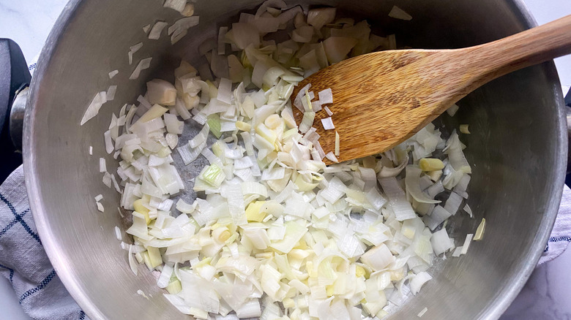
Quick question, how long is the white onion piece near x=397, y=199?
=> 2.2 cm
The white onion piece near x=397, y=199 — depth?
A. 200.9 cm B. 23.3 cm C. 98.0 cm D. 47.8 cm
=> B
